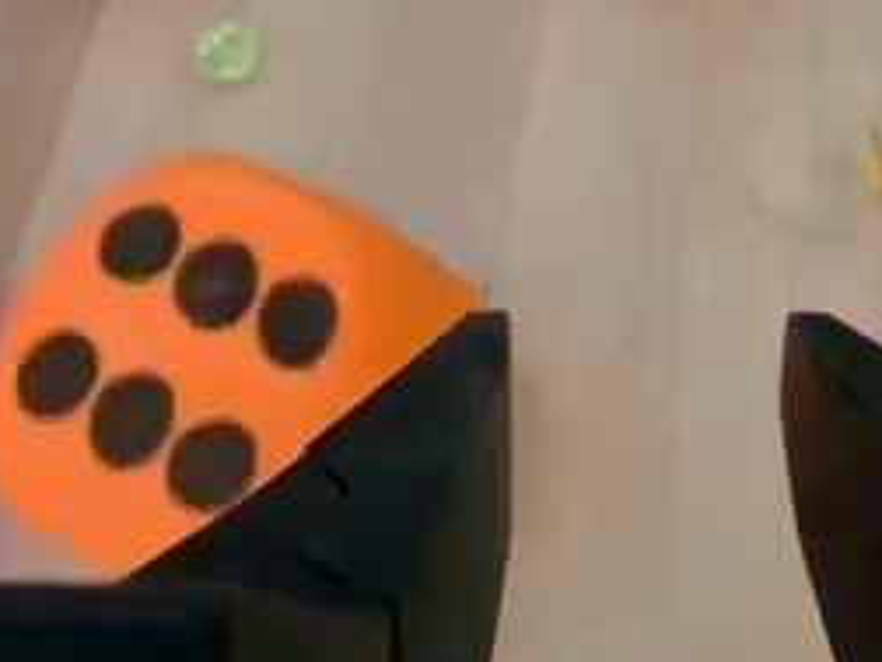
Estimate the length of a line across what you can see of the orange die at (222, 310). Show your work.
Real span: about 8.4 cm
Edge pixels: (2, 496), (344, 207)
Span in pixels = sqrt((344 - 2)^2 + (496 - 207)^2) = 448 px
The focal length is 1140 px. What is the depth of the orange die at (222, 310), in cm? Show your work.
Distance = focal length * real span / span in pixels = 1140 * 8.4 / 448 = 21.4 cm
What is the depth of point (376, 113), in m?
0.320
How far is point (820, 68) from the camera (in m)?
0.305
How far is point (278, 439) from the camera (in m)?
0.204
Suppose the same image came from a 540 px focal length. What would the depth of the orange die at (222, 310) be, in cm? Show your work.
Distance = focal length * real span / span in pixels = 540 * 8.4 / 448 = 10.1 cm
